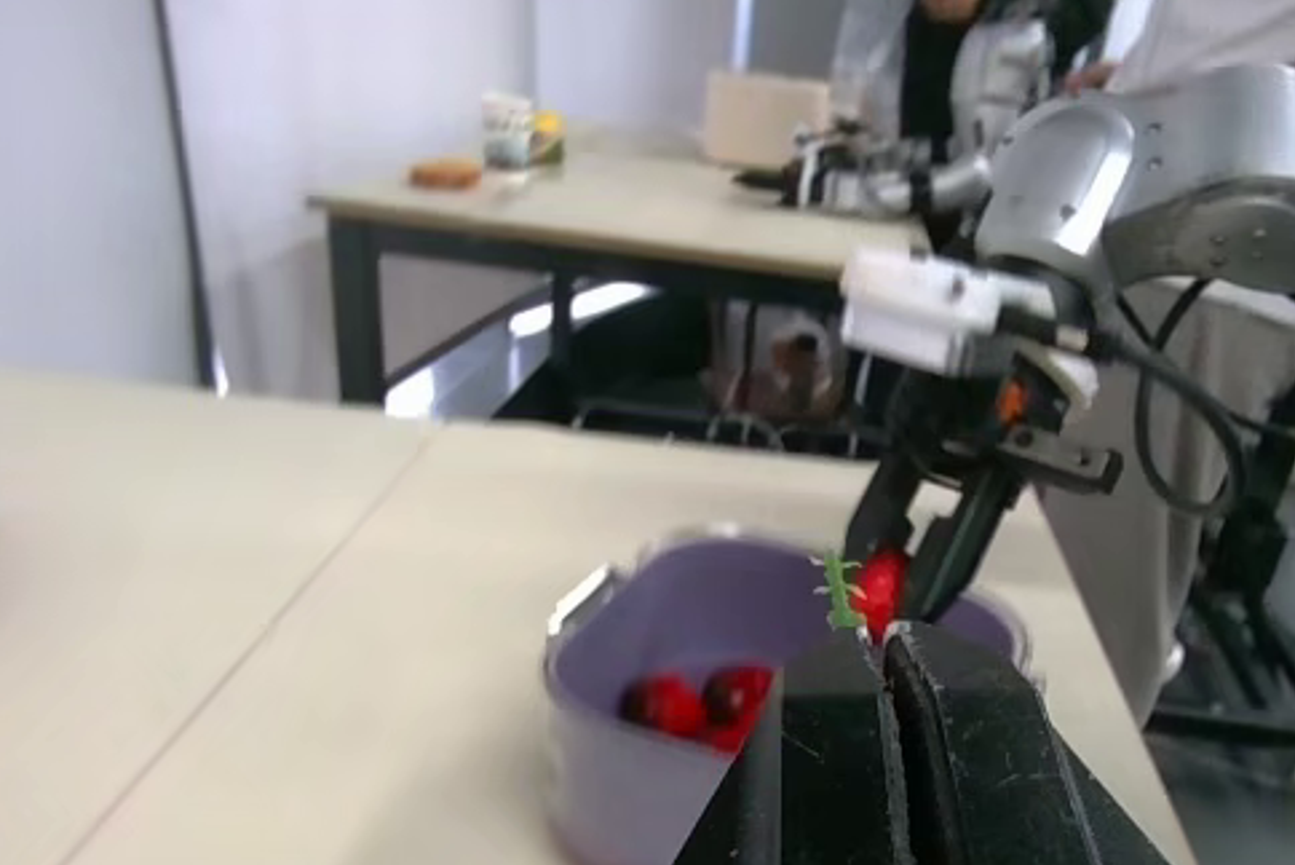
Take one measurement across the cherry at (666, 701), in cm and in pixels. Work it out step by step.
True span ≈ 3.2 cm
Opposite edges: (627, 689), (706, 715)
Span in the image = √((706 - 627)² + (715 - 689)²) = 83 px
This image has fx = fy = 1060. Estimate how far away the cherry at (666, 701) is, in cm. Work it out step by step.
Distance = focal length · true span / span in the image = 1060 · 3.2 / 83 = 40.9 cm
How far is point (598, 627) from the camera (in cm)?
36.5
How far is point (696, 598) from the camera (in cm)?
41.5
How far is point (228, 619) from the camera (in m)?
0.465
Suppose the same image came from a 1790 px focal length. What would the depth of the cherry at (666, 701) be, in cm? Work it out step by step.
Distance = focal length · true span / span in the image = 1790 · 3.2 / 83 = 69.0 cm
